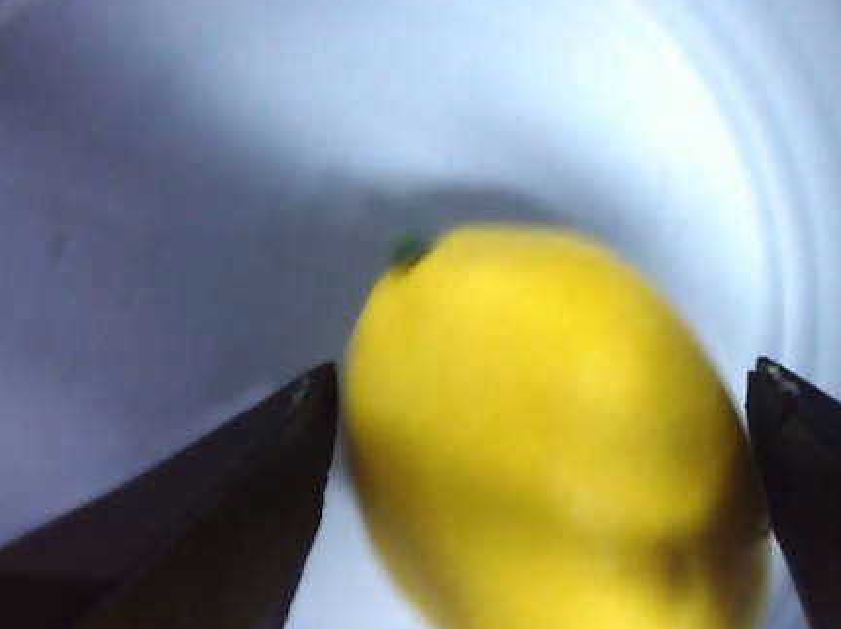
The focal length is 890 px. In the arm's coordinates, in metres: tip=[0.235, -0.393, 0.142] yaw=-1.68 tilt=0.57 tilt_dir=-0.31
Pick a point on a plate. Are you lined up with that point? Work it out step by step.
Plate: pixel (198, 34)
Spot straight below the gripper: (545, 390)
Gap right in the image ≈ -0.062 m
Gap up in the image ≈ 0.068 m
Image right, in the arm's axes = (cos(yaw), sin(yaw)) = (cos(-1.68), sin(-1.68)) = (-0.109, -0.994)
Image up, in the arm's axes = (-sin(yaw), cos(yaw)) = (0.994, -0.109)
Move = gap right × image right + gap up × image up = -0.062 × (-0.109, -0.994) + 0.068 × (0.994, -0.109) = (0.074, 0.054) m
Goal = tip + move = (0.235, -0.393) + (0.074, 0.054) = (0.309, -0.339) m
Length of the move = √(0.074² + 0.054²) = 0.092 m
Lined up (within 0.02 m)? 0.092 ≥ 0.02, so no
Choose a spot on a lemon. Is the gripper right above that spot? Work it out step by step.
Lemon: pixel (551, 465)
Spot straight below the gripper: (545, 390)
Gap right in the image ≈ -0.002 m
Gap up in the image ≈ -0.009 m
Image right, in the arm's axes = (cos(yaw), sin(yaw)) = (cos(-1.68), sin(-1.68)) = (-0.109, -0.994)
Image up, in the arm's axes = (-sin(yaw), cos(yaw)) = (0.994, -0.109)
Move = gap right × image right + gap up × image up = -0.002 × (-0.109, -0.994) + (-0.009) × (0.994, -0.109) = (-0.009, 0.003) m
Goal = tip + move = (0.235, -0.393) + (-0.009, 0.003) = (0.226, -0.390) m
Length of the move = √((-0.009)² + 0.003²) = 0.009 m
Lined up (within 0.02 m)? 0.009 < 0.02, so yes
